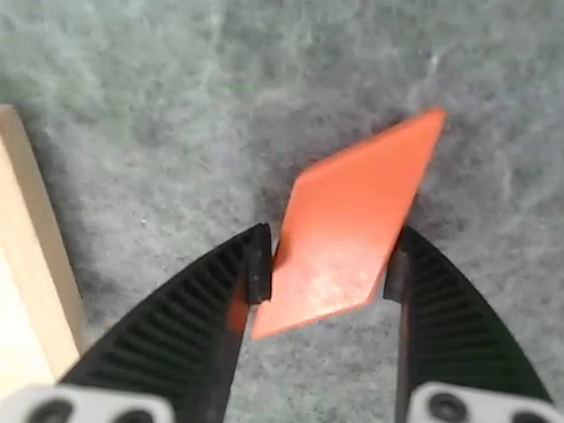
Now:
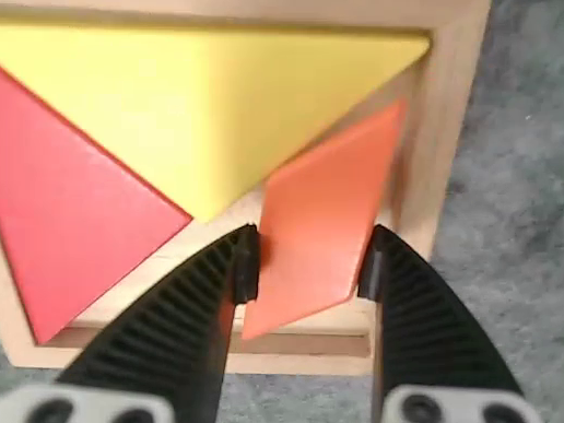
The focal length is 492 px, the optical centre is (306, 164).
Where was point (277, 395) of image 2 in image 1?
out of view
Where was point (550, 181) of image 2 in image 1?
hidden
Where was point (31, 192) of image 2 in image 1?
out of view
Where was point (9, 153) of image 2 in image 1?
out of view
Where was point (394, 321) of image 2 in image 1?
on the gripper
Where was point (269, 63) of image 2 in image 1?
out of view
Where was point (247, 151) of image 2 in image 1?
out of view
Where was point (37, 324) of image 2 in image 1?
out of view
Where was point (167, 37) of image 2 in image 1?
out of view
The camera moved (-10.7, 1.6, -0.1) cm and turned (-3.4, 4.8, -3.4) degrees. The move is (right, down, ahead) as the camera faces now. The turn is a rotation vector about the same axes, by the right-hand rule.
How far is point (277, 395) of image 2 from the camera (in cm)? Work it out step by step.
Same point in image 1: out of view, so can't triangulate
Depth: about 17.7 cm
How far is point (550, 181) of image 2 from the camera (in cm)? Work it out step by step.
Same point in image 1: hidden, so can't triangulate
Depth: about 13.1 cm
